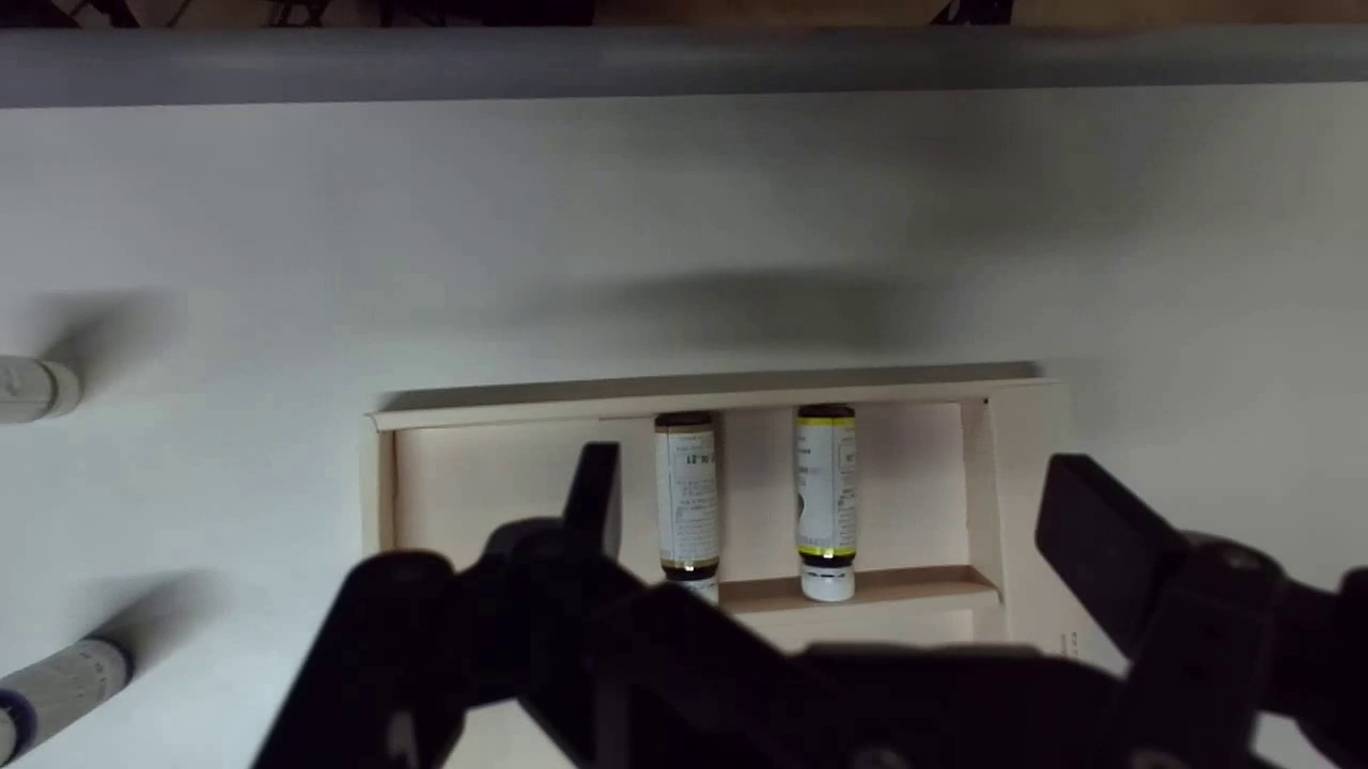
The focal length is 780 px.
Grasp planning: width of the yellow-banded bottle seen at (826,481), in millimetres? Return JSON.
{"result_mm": 24}

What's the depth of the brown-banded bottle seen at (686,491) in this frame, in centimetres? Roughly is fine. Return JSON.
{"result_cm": 31}

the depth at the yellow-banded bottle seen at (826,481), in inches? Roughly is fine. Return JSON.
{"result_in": 13}

